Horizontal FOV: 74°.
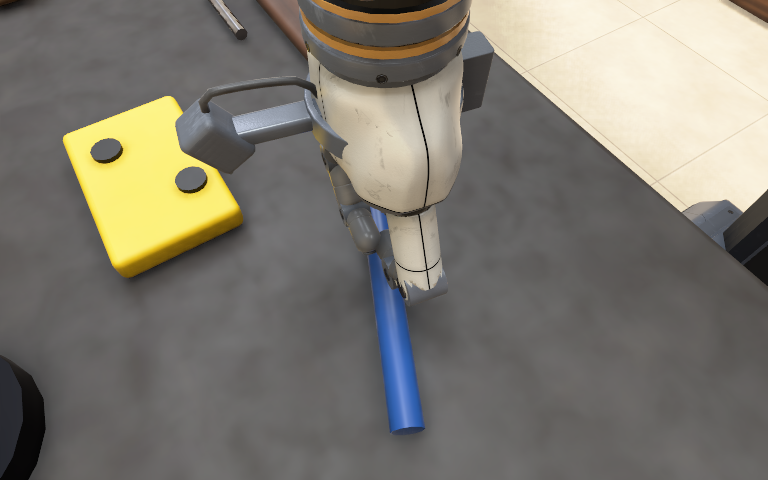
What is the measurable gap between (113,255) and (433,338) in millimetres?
215

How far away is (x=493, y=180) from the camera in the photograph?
39.3 cm

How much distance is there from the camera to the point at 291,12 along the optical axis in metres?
0.484

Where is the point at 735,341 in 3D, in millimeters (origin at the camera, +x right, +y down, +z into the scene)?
(224, 65, 323)

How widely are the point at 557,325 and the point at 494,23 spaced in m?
1.894

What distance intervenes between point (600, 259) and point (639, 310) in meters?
0.042

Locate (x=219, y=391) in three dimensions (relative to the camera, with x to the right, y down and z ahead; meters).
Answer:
(-0.099, 0.091, 0.305)

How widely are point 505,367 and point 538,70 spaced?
67.88 inches

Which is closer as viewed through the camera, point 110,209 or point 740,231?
point 110,209

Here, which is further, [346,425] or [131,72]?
[131,72]

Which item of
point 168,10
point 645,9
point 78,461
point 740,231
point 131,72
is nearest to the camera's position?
point 78,461

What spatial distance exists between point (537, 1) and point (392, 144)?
2.173 meters

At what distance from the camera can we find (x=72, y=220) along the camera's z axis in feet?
1.220

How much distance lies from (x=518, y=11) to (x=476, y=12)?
168 mm

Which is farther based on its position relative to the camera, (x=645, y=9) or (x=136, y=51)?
(x=645, y=9)

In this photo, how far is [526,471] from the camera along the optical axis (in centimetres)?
28.2

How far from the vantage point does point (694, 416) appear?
0.978 feet

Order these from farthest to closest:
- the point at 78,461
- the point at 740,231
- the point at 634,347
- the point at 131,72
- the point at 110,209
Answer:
the point at 740,231 > the point at 131,72 > the point at 110,209 > the point at 634,347 > the point at 78,461

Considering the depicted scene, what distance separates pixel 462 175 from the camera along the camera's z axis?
396 mm

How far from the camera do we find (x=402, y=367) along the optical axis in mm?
293

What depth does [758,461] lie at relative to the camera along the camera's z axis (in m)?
0.285

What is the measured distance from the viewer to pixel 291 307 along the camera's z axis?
0.335 meters

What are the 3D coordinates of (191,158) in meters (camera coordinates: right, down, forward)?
(-0.143, -0.060, 0.375)
